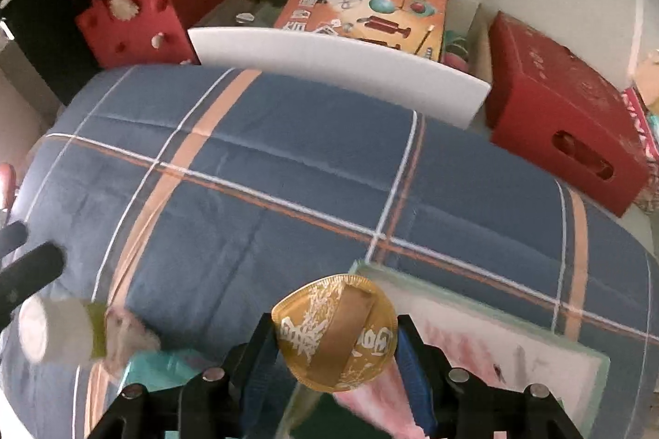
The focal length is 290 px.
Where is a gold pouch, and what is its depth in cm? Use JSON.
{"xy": [335, 331], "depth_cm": 10.9}
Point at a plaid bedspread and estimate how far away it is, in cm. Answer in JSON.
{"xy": [281, 179], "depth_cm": 24.9}
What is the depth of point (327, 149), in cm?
26.0
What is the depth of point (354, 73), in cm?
29.8
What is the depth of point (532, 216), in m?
0.248
